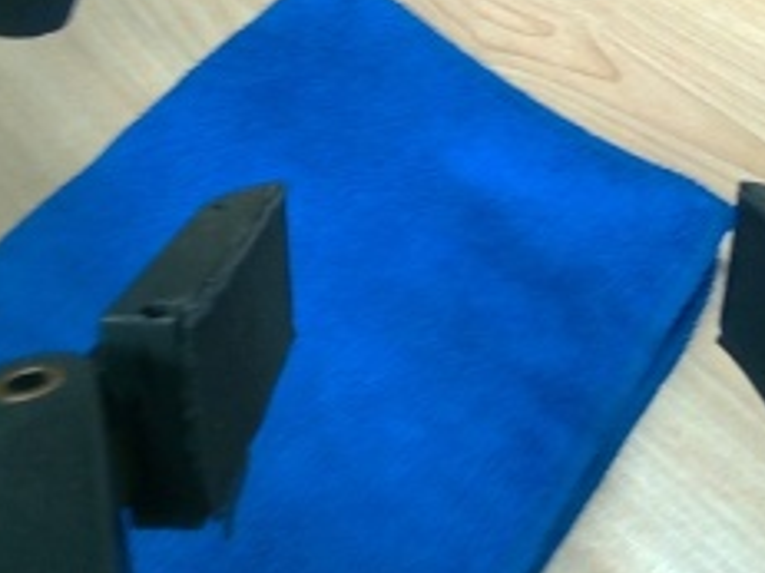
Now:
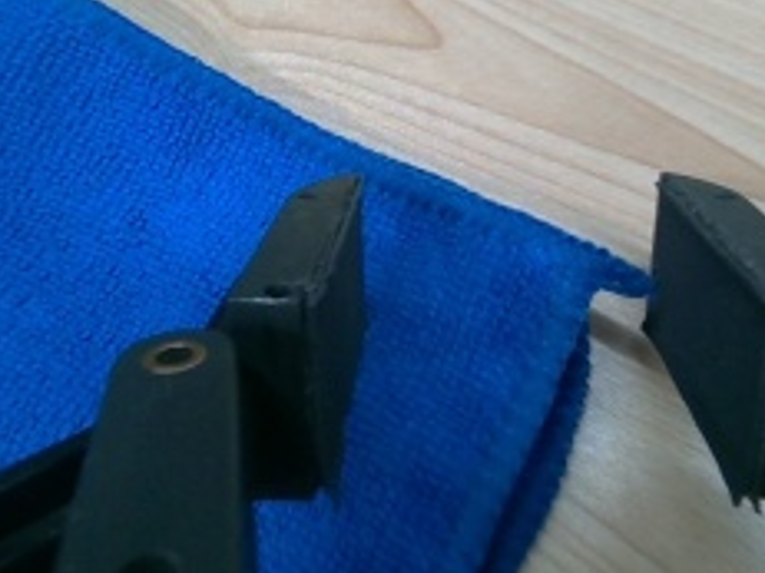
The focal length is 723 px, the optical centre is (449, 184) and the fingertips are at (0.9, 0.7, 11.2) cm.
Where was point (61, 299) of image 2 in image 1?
[365, 206]
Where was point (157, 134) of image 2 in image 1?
[444, 102]
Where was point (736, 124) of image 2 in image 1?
out of view
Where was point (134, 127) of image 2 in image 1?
[429, 96]
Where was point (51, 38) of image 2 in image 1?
[386, 33]
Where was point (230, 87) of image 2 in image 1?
[491, 83]
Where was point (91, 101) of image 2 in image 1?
[404, 75]
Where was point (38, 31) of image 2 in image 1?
[378, 28]
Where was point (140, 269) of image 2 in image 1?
[428, 188]
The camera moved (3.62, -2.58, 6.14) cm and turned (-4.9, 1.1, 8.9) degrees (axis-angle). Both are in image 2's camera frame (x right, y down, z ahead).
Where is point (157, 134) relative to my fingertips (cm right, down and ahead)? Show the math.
Same point in image 1: (444, 102)
Lens distortion: small
With the camera's turn undone = (444, 102) rotated by (4.9, -1.1, -8.9) degrees = (412, 42)
Shift in x = 412 - 157 = 255 px
Pixels from centre = 412 - 449 = -37 px
Depth = (focal length * move right - pixels from centre * move ahead) / shift = (723 * 3.62 - (-37) * 6.14) / 255 = (2617.26 - (-227.18)) / 255 = 2844.44 / 255 = 11.2 cm
Right of the camera = (x - centre x) * depth / focal length = (157 - 449) * 11.2 / 723 = -4.5 cm
Down from the camera = (y - centre y) * depth / focal length = (134 - 184) * 11.2 / 723 = -0.8 cm
From the fingertips = (right, down, depth) - fingertips = (-4.5, -0.8, 11.2) - (0.9, 0.7, 11.2) = (-5.4, -1.5, 0.0) cm
Is that point where the fingertips would close? no
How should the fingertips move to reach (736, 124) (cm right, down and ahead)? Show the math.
Same point in image 1: out of view, so can't triangulate
Depth: about 12.9 cm
Right of the camera = (x - centre x) * depth / focal length = (736 - 449) * 12.9 / 723 = 5.1 cm
Down from the camera = (y - centre y) * depth / focal length = (124 - 184) * 12.9 / 723 = -1.1 cm
From the fingertips = (right, down, depth) - fingertips = (5.1, -1.1, 12.9) - (0.9, 0.7, 11.2) = (4.2, -1.8, 1.7) cm
Is that point where the fingertips would close? no
